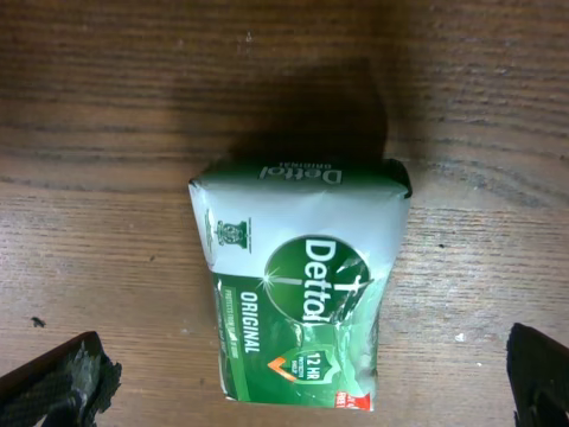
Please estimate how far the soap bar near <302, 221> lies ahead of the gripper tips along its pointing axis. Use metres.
Around 0.013 metres
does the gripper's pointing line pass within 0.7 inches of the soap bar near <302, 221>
Nope
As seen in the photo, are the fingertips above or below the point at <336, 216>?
Below
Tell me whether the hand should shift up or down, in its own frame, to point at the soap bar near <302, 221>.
Up
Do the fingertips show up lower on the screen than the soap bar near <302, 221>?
Yep
